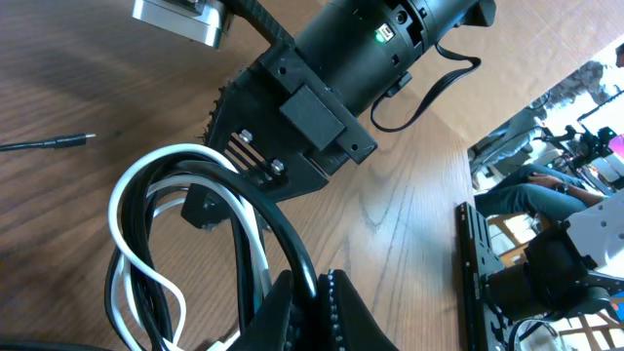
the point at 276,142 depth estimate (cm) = 14.6
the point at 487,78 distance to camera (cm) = 81.0
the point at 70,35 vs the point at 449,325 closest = point at 70,35
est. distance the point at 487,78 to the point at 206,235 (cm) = 82.2
